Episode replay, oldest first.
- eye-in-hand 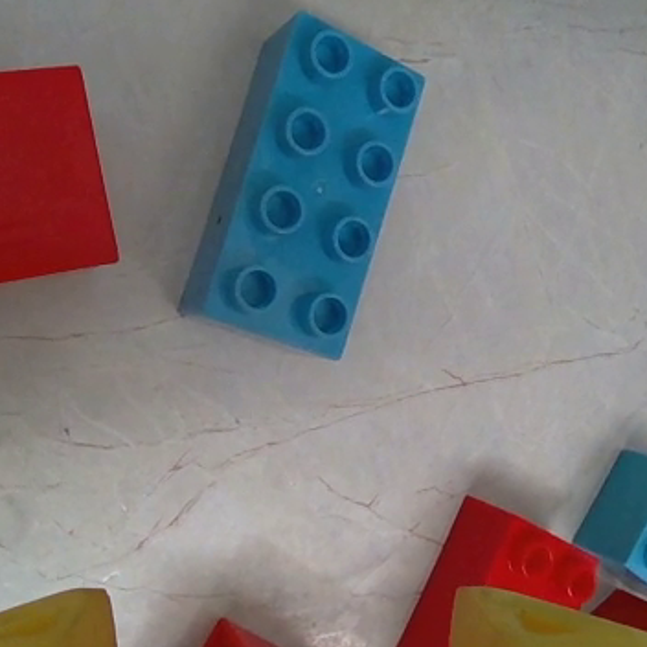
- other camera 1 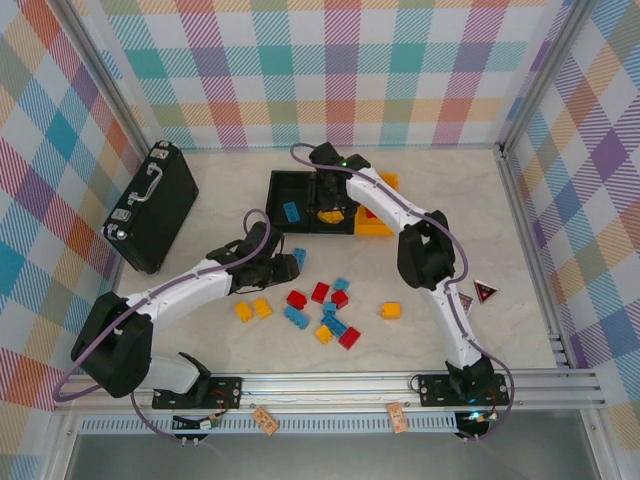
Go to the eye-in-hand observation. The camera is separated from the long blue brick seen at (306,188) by 5.7 inches.
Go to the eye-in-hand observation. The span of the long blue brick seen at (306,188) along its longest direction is 2.5 inches.
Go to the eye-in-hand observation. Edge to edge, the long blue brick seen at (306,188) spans 1.3 inches.
